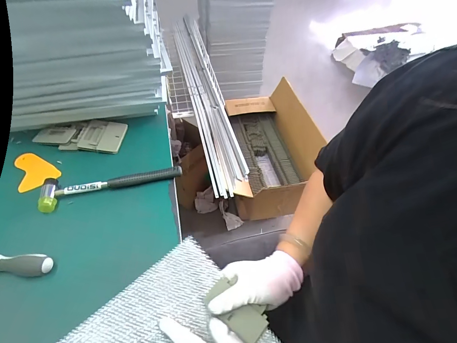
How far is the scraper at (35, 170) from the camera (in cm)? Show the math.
Endpoints: (14, 162), (61, 174)
Physical size ≈ 9.6 cm
Size in pixels = √((61 - 14)² + (174 - 162)²) = 49 px
Focal length ≈ 250 px
Depth = focal length · physical size / size in pixels = 250 · 9.6 / 49 = 49.0 cm
